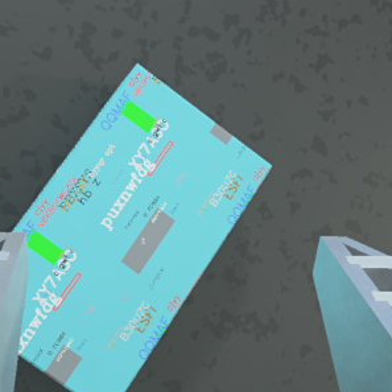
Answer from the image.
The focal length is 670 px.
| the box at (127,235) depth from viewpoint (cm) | 24 |
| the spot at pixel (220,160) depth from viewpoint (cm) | 25 |
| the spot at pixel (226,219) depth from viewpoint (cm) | 25 |
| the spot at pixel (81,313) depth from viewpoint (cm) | 23 |
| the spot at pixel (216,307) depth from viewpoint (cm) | 28 |
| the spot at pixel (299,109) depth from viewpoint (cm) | 30 |
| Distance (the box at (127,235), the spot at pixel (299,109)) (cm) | 11 |
